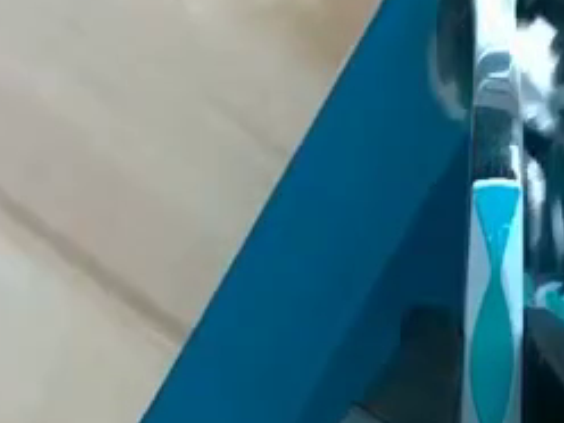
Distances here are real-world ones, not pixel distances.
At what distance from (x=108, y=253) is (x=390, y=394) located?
158 mm

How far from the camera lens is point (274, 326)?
0.159 meters

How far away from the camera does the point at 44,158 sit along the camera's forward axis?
0.233 metres

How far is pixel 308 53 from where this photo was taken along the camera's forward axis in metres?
0.204

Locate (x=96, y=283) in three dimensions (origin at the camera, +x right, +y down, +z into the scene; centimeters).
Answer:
(-5.1, 2.0, 22.3)

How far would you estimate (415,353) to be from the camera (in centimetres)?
8.7

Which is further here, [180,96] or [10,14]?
[10,14]

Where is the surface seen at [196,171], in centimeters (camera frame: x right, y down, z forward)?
(-2.2, -1.1, 21.4)

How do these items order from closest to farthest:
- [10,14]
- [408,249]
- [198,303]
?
1. [408,249]
2. [198,303]
3. [10,14]

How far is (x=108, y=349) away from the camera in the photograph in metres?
0.220

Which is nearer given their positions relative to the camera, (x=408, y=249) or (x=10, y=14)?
(x=408, y=249)

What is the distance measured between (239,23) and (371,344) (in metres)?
0.095

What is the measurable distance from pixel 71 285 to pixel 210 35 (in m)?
0.081

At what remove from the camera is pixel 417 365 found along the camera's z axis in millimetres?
83

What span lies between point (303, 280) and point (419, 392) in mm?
82

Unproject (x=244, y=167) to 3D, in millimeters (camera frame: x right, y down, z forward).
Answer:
(-9, -12, 209)

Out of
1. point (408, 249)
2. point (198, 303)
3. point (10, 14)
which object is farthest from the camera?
point (10, 14)

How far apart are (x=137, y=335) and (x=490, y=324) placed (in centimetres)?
14.4

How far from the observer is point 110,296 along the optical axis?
221mm

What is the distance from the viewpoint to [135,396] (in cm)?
21.5

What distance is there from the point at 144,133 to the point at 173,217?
0.026m

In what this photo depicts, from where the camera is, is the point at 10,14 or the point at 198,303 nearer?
the point at 198,303

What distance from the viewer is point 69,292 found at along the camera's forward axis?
0.226 meters
